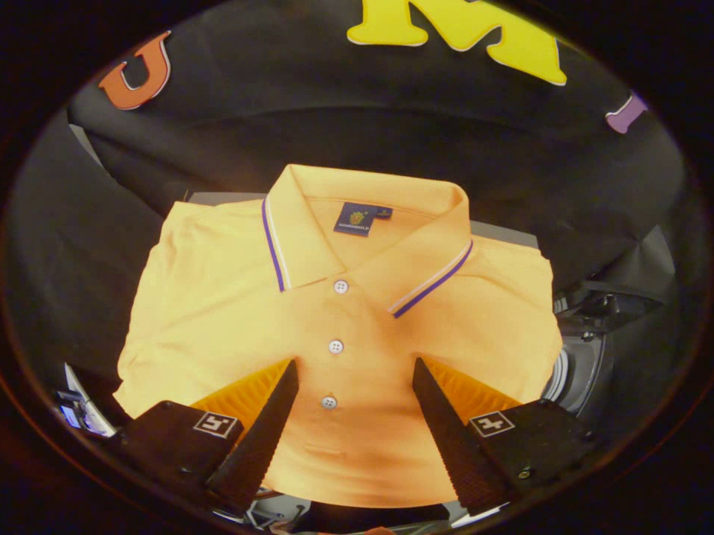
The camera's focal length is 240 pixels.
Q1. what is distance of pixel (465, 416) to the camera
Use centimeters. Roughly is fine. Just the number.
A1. 7

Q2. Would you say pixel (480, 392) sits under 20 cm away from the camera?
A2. yes

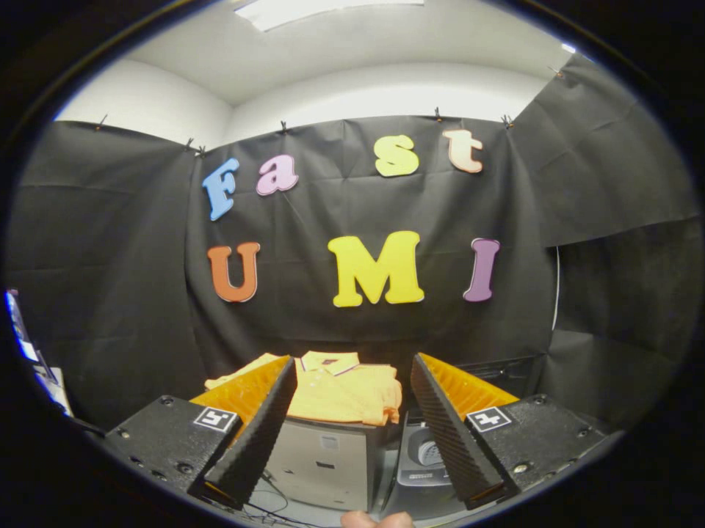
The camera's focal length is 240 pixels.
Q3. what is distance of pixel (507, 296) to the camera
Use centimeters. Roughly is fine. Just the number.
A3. 77

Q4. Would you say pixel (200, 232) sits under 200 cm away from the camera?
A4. yes

